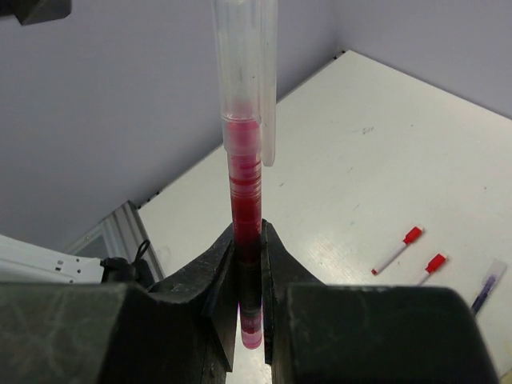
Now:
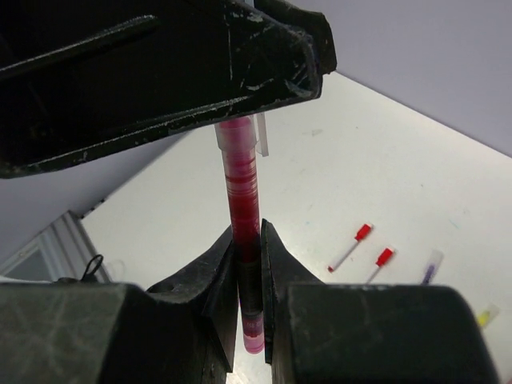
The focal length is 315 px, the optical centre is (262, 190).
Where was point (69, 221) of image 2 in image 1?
[127, 210]
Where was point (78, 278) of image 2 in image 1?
[131, 261]
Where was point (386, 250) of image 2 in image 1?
[438, 255]
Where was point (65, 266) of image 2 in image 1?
[121, 250]
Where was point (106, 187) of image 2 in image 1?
[162, 181]
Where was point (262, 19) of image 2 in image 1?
moved
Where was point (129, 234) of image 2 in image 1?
[178, 224]
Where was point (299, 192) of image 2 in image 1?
[346, 191]
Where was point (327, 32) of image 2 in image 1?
moved
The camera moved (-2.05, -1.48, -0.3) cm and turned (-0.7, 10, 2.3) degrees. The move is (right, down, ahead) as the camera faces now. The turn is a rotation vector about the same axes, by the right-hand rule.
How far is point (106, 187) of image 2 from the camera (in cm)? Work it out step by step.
Match in image 1: (162, 181)
Lens distortion: small
Without the rotation = (162, 181) rotated by (0.7, -10, -2.3) degrees = (97, 182)
Shift in x = 97 - 106 = -9 px, too small to triangulate
Estimated depth ≈ 78.4 cm
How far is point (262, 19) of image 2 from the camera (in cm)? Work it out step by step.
Match in image 1: it moved, so can't triangulate
Estimated depth ≈ 6.5 cm
